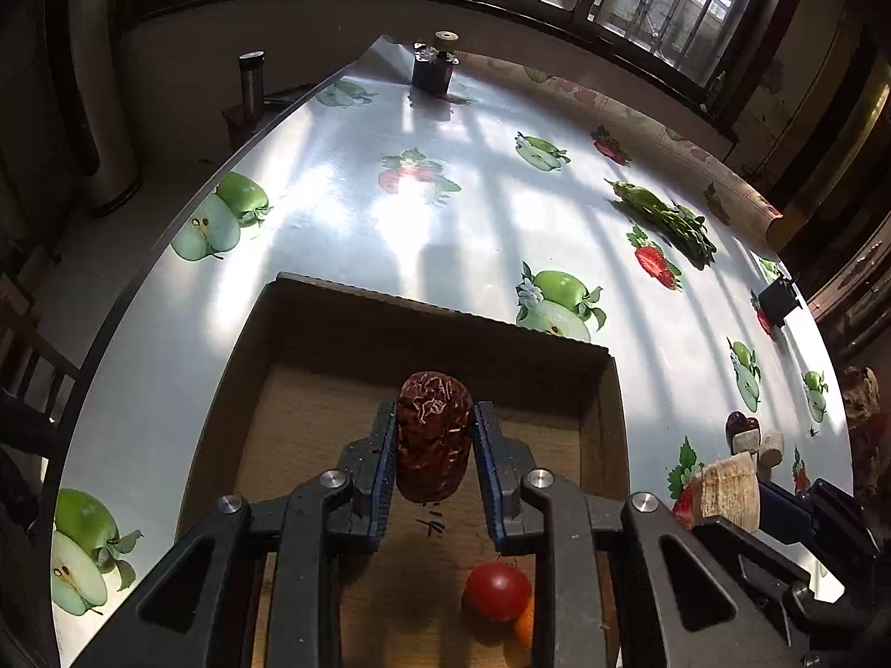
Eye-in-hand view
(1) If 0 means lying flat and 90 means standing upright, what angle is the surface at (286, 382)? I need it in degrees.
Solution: 3
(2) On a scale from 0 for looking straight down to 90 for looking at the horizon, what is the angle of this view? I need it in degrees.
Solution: 33
